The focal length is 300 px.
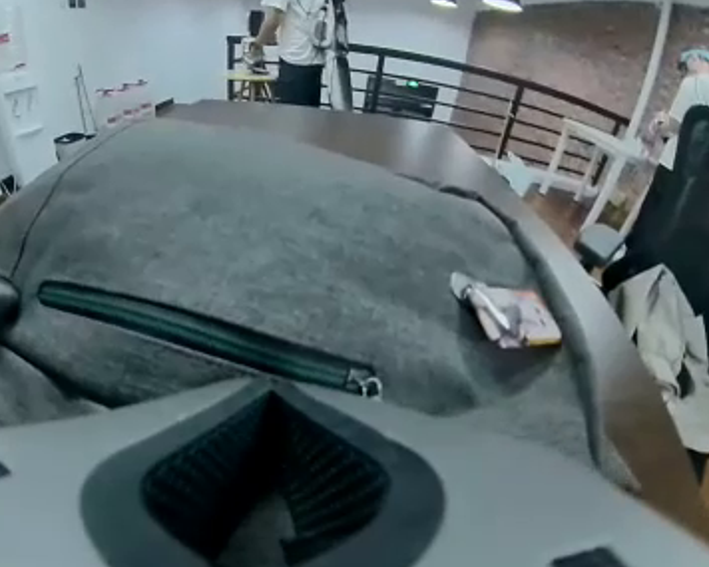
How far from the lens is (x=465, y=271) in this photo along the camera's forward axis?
19.7cm

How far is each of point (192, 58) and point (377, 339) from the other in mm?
4504

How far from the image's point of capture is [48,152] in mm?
1335

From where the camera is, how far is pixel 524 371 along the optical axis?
179 mm

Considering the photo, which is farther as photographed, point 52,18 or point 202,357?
point 52,18

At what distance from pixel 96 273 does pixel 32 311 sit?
36 mm

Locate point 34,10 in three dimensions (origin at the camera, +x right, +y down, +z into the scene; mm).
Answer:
(-2244, -1964, 809)

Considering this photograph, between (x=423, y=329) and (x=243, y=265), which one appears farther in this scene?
(x=423, y=329)

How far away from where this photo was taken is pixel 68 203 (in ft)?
0.409

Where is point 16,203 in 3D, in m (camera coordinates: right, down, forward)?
(-0.233, -0.046, 0.122)

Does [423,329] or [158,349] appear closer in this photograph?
[158,349]

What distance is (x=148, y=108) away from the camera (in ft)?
7.880

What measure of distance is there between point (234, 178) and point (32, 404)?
155 mm

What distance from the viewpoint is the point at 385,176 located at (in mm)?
223

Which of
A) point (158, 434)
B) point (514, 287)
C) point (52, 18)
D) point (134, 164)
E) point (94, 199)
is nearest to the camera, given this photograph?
point (158, 434)

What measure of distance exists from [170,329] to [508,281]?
0.673 feet

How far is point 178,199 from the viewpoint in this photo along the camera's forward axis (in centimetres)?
13.9

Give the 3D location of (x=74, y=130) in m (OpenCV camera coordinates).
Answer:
(-2.378, -1.274, 1.648)

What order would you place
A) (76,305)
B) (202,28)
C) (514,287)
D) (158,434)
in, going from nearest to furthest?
(158,434) < (76,305) < (514,287) < (202,28)

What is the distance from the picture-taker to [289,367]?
0.374ft

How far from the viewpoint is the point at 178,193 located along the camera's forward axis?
14.2 cm

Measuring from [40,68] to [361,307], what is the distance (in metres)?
2.976

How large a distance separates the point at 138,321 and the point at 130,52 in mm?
3621
